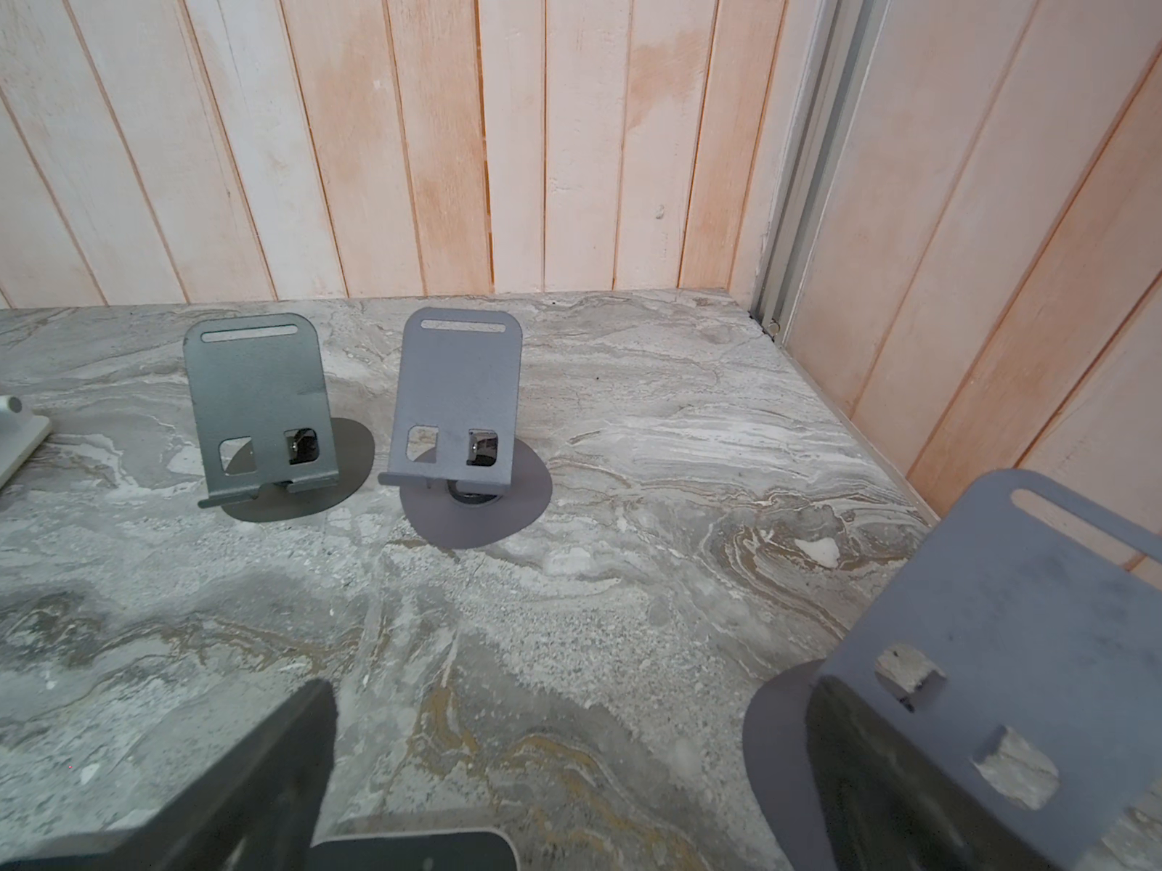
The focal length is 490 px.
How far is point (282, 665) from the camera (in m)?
0.202
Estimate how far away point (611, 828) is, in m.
0.163
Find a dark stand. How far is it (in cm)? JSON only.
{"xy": [257, 407], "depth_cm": 24.0}
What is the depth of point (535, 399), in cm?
34.8
